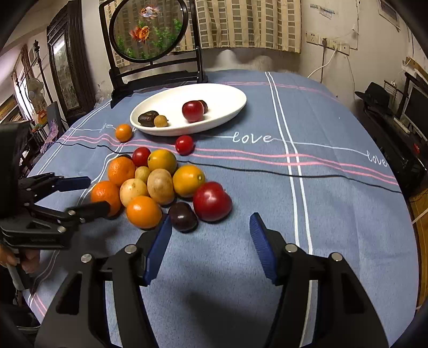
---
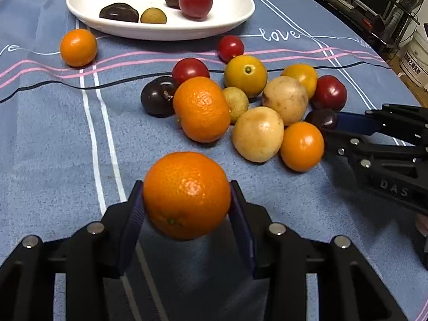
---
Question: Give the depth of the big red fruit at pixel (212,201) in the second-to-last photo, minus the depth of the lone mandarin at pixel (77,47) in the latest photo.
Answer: -28 mm

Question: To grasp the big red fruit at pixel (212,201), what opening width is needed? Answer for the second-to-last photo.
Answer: 36 mm

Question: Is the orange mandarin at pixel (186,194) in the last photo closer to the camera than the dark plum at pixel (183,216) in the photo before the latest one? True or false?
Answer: true

